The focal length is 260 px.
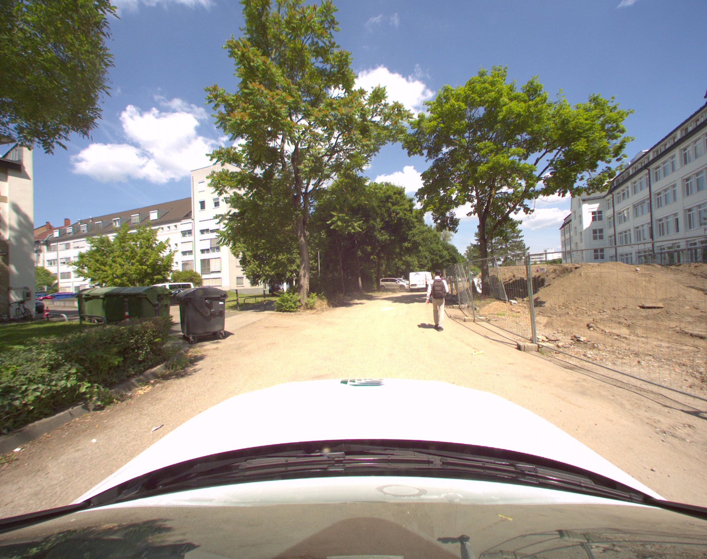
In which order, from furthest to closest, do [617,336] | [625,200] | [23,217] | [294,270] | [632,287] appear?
[625,200]
[294,270]
[23,217]
[632,287]
[617,336]

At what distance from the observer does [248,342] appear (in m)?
6.85

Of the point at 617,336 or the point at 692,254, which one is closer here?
the point at 617,336

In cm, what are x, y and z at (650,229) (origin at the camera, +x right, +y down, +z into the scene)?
(4603, -750, 4166)

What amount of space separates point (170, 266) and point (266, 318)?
25563 mm

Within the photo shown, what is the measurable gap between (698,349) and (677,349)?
0.41 m

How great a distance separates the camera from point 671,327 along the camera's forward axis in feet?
22.1

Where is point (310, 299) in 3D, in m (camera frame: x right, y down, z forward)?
(-2.29, 1.00, 12.69)

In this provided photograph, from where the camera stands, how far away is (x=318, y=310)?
41.2ft

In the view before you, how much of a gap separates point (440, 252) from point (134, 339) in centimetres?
6135

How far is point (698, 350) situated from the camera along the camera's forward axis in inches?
190

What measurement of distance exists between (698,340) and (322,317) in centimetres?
1013

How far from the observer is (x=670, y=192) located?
3650cm

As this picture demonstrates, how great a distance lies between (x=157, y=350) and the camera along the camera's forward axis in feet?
15.2

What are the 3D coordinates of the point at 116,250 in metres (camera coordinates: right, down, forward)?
(-27.86, -3.12, 30.50)

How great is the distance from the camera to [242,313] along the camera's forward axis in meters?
13.2

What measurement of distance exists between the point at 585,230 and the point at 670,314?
6335cm

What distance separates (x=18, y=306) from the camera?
13026mm

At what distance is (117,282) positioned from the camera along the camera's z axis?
25.6 metres

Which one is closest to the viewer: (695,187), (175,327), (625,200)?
(175,327)

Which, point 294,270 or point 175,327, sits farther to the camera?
point 294,270

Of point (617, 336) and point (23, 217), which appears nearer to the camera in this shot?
point (617, 336)

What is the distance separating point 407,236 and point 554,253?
838 inches
